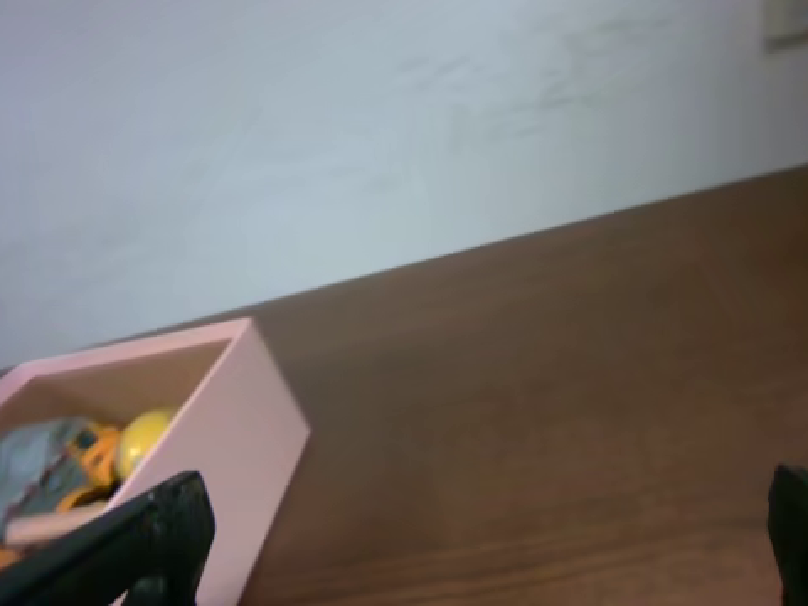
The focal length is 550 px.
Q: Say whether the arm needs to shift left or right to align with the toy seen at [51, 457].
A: left
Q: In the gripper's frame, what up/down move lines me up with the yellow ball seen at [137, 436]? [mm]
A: 155 mm down
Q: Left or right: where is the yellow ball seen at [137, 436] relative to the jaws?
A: left
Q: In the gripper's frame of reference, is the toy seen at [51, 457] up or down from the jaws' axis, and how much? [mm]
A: 156 mm down
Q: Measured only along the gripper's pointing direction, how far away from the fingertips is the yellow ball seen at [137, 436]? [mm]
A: 210 mm
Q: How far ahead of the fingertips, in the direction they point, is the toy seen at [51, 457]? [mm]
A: 191 mm
